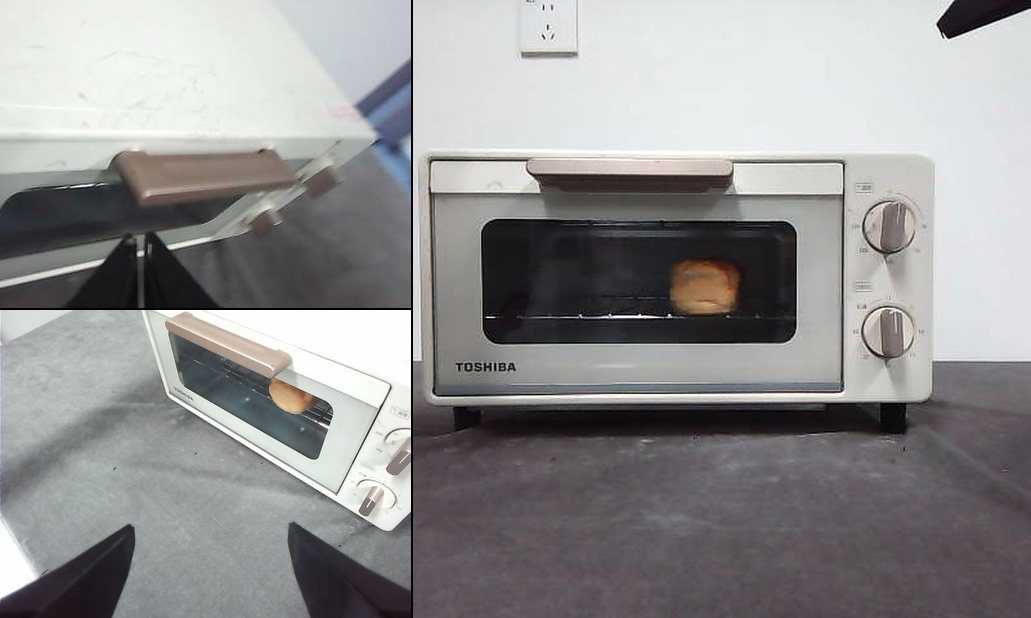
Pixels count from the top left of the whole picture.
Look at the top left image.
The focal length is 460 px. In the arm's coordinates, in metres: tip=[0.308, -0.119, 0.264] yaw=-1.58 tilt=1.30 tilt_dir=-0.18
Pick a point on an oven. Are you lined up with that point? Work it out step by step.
Oven: pixel (72, 44)
Where the gripper would land if lowered vertically: (89, 290)
Error right in the picture ≈ -0.026 m
Error up in the picture ≈ 0.123 m
Picture right, in the arm's axes = (cos(yaw), sin(yaw)) = (cos(-1.58), sin(-1.58)) = (-0.009, -1.000)
Picture up, in the arm's axes = (-sin(yaw), cos(yaw)) = (1.000, -0.009)
Move = error right × picture right + error up × picture up = -0.026 × (-0.009, -1.000) + 0.123 × (1.000, -0.009) = (0.123, 0.025) m
Goal = tip + move = (0.308, -0.119) + (0.123, 0.025) = (0.431, -0.094) m
Length of the move = √(0.123² + 0.025²) = 0.126 m
Lined up (within 0.02 m)? 0.126 ≥ 0.02, so no
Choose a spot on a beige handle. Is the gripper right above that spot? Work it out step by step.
Beige handle: pixel (202, 176)
Where the gripper would land if lowered vertically: (89, 290)
Error right in the picture ≈ 0.062 m
Error up in the picture ≈ 0.092 m
Picture right, in the arm's axes = (cos(yaw), sin(yaw)) = (cos(-1.58), sin(-1.58)) = (-0.009, -1.000)
Picture up, in the arm's axes = (-sin(yaw), cos(yaw)) = (1.000, -0.009)
Move = error right × picture right + error up × picture up = 0.062 × (-0.009, -1.000) + 0.092 × (1.000, -0.009) = (0.091, -0.063) m
Goal = tip + move = (0.308, -0.119) + (0.091, -0.063) = (0.399, -0.182) m
Length of the move = √(0.091² + (-0.063)²) = 0.111 m
Lined up (within 0.02 m)? 0.111 ≥ 0.02, so no
